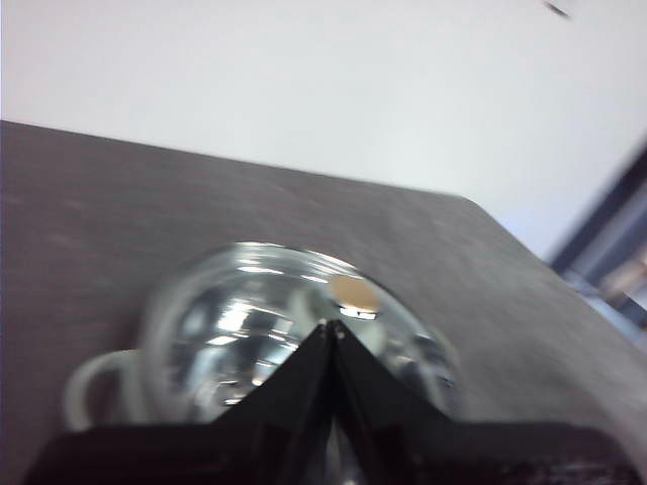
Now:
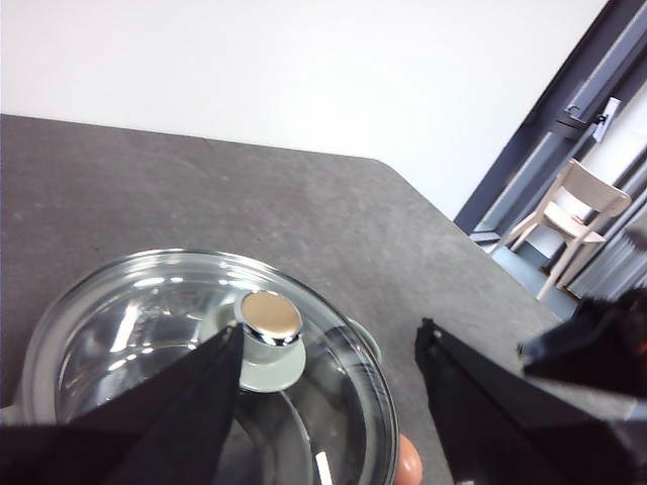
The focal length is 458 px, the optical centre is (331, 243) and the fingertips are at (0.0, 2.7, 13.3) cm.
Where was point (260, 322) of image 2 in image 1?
[344, 298]
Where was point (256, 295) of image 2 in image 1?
[341, 278]
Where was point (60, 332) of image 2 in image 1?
[177, 300]
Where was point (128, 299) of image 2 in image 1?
[231, 283]
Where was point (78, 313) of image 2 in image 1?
[191, 287]
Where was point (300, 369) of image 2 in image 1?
[381, 347]
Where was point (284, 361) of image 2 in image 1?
[364, 338]
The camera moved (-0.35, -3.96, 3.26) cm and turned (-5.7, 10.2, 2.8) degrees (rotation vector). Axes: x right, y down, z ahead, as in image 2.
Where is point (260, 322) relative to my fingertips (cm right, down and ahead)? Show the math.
In image 1: (344, 298)
Lens distortion: small
Without the rotation = (344, 298) rotated by (5.7, -10.2, -2.8) degrees = (264, 254)
Disparity in y = 254 − 322 = -68 px
Pixels from centre = 254 − 243 = 11 px
Depth = (focal length × move down − pixels from centre × move ahead) ÷ disparity = (458 × (-3.96) − 11 × 3.26) ÷ (-68) = (-1813.68 − 35.86) ÷ (-68) = -1849.54 ÷ (-68) = 27.2 cm
Right of the camera = (x − centre x) × depth ÷ focal length = (260 − 331) × 27.2 ÷ 458 = -4.2 cm
Down from the camera = (y − centre y) × depth ÷ focal length = (322 − 243) × 27.2 ÷ 458 = 4.7 cm
Offset = (right, down, depth) − fingertips = (-4.2, 4.7, 27.2) − (0.0, 2.7, 13.3) = (-4.2, 2.0, 13.9) cm
Would the fingertips close on that exact spot? no
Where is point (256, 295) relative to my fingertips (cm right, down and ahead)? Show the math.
In image 1: (341, 278)
Lens distortion: small
Without the rotation = (341, 278) rotated by (5.7, -10.2, -2.8) degrees = (260, 234)
Disparity in y = 234 − 295 = -61 px
Pixels from centre = 234 − 243 = -9 px
Depth = (focal length × move down − pixels from centre × move ahead) ÷ disparity = (458 × (-3.96) − (-9) × 3.26) ÷ (-61) = (-1813.68 − (-29.34)) ÷ (-61) = -1784.34 ÷ (-61) = 29.3 cm
Right of the camera = (x − centre x) × depth ÷ focal length = (256 − 331) × 29.3 ÷ 458 = -4.8 cm
Down from the camera = (y − centre y) × depth ÷ focal length = (295 − 243) × 29.3 ÷ 458 = 3.3 cm
Offset = (right, down, depth) − fingertips = (-4.8, 3.3, 29.3) − (0.0, 2.7, 13.3) = (-4.8, 0.6, 16.0) cm
Would the fingertips close on that exact spot? no
